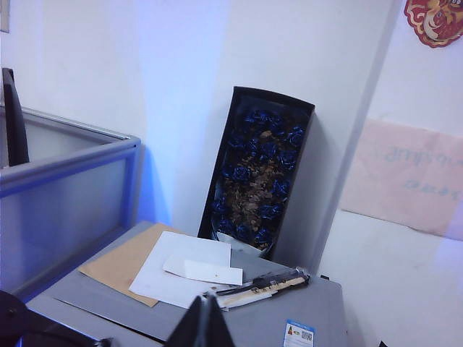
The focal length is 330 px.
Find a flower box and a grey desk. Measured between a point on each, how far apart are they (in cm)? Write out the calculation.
Flower box: pixel (260, 170), depth ≈ 86.8 cm
Grey desk: pixel (318, 310), depth ≈ 56.6 cm
Gap across the image ≈ 25.4 cm
Depth gap = 86.8 - 56.6 = 30.2 cm
Straight-line distance = sqrt(gap across the image^2 + depth gap^2) = sqrt(25.4^2 + 30.2^2) = 39.5 cm
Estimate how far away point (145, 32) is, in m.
0.95
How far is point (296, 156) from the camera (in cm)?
84.0
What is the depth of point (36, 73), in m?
1.08
